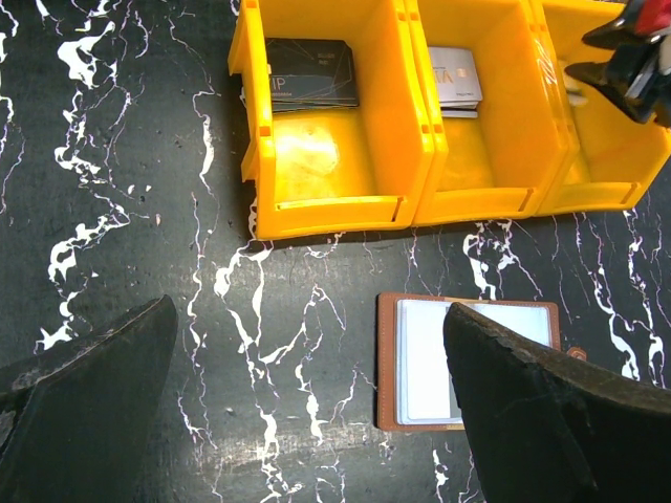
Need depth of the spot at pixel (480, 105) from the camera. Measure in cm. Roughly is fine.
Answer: About 43 cm from the camera.
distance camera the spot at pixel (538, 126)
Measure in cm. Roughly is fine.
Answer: I'd say 37 cm.
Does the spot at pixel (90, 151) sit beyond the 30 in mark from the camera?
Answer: no
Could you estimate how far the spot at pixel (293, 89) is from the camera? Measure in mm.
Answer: It's roughly 361 mm from the lens.
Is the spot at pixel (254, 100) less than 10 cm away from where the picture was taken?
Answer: no
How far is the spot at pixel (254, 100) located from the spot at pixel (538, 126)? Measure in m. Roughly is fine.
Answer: They're about 0.23 m apart.
